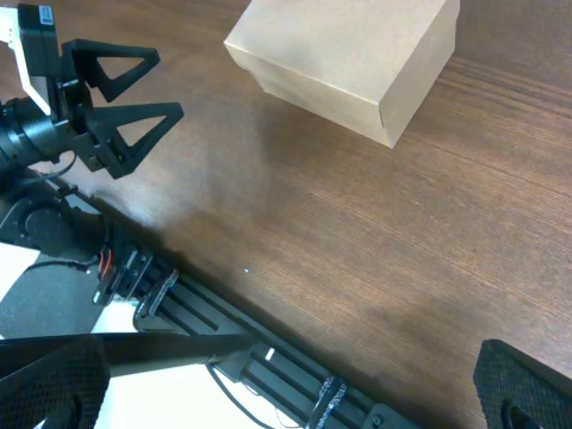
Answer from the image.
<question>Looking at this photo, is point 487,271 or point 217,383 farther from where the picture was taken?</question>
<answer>Point 217,383.</answer>
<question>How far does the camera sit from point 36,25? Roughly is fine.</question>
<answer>0.29 meters.</answer>
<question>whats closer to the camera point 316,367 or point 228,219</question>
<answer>Point 316,367.</answer>
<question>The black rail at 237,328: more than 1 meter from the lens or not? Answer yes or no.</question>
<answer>No.</answer>
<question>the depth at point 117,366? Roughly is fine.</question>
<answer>0.25 meters.</answer>
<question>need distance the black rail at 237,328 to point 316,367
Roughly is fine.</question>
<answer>0.10 meters.</answer>
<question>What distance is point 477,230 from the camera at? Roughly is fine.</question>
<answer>0.37 meters.</answer>
